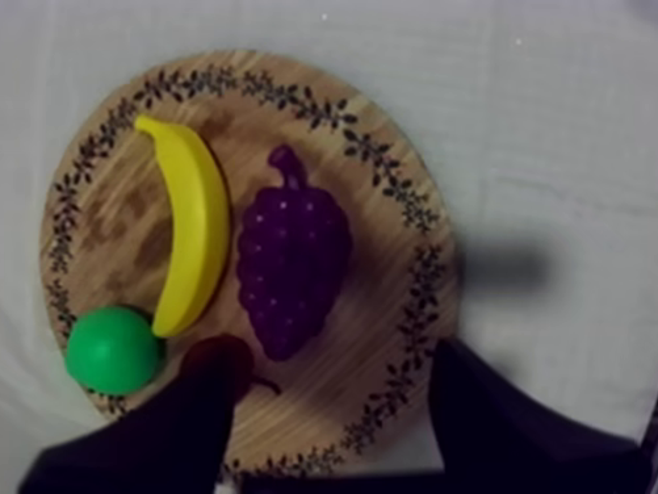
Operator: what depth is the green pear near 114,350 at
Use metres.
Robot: About 0.321 m
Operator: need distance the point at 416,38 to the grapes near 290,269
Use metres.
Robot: About 0.169 m
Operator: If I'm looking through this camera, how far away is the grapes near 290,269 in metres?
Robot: About 0.291 m
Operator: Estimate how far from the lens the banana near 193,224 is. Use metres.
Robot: About 0.316 m
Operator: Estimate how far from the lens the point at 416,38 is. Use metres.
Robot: About 0.308 m
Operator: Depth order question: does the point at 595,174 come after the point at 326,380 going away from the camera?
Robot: No
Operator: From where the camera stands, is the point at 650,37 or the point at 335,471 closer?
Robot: The point at 650,37
